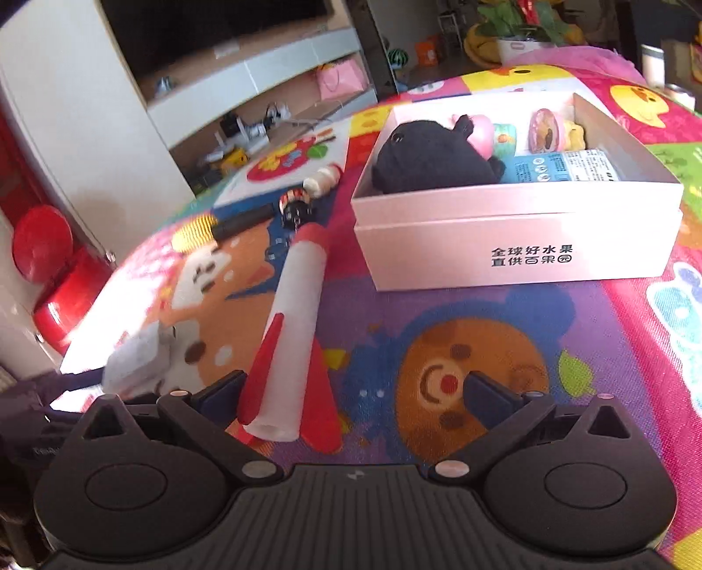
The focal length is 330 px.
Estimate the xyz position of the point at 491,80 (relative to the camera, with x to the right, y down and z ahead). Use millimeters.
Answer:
(233, -371, 439)

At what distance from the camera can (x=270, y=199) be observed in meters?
0.387

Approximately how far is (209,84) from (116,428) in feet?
5.013

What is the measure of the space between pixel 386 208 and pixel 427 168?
0.038m

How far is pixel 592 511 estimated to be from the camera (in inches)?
1.41

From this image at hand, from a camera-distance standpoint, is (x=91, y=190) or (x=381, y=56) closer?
(x=91, y=190)

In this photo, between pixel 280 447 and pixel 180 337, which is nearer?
pixel 280 447

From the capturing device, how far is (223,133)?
1541 mm

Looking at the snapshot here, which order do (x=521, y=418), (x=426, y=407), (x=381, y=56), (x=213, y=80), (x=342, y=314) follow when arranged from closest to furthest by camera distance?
1. (x=521, y=418)
2. (x=426, y=407)
3. (x=342, y=314)
4. (x=213, y=80)
5. (x=381, y=56)

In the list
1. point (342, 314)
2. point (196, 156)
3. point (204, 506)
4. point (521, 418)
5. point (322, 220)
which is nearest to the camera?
point (204, 506)

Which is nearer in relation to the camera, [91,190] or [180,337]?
[180,337]

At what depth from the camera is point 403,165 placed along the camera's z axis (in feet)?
0.597

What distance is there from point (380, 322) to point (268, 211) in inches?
8.27

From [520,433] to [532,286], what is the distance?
0.462 feet

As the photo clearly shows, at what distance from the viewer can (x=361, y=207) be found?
0.173m

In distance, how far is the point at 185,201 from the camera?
1.156 metres

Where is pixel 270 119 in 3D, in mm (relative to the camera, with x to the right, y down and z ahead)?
(-530, -1083, 1762)

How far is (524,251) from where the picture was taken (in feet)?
0.540

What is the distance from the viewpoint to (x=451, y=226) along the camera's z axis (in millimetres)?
166

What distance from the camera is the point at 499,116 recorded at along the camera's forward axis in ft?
0.910

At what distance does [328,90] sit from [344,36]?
43.7cm

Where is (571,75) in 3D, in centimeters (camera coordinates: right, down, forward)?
(37.2, -38.1, 37.5)

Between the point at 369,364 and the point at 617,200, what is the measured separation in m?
0.167
